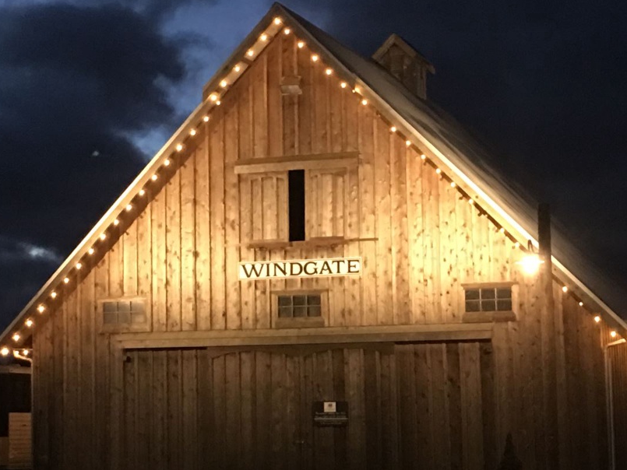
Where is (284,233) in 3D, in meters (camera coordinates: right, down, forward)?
(-0.57, -0.02, 24.95)

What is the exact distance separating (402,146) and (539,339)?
4578 mm

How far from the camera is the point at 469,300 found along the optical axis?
23688 mm

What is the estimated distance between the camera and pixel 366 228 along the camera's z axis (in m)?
24.5

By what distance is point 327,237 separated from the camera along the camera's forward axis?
24.6m

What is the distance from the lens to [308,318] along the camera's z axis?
81.4 feet

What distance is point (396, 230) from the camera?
24267mm

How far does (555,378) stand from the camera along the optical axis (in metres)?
21.9

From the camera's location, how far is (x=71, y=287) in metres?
26.4

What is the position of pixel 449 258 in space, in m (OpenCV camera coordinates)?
(2.59, 0.45, 23.84)

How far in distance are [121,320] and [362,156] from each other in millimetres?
6076

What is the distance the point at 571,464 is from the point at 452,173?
18.7 ft

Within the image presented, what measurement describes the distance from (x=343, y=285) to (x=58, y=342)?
638 cm

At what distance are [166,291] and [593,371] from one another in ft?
28.6

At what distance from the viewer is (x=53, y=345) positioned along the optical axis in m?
26.5

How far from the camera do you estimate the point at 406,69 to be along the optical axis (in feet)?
116

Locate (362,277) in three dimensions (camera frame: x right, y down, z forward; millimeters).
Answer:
(957, 828, 24481)

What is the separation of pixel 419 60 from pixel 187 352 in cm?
1361
